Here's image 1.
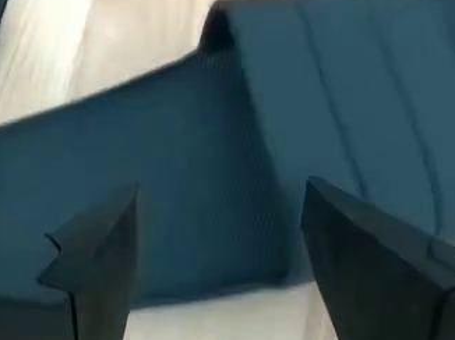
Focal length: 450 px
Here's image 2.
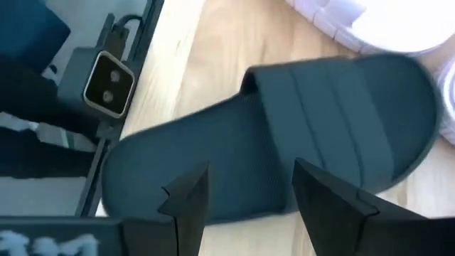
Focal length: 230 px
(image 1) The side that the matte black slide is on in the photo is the right.
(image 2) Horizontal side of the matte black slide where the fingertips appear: left
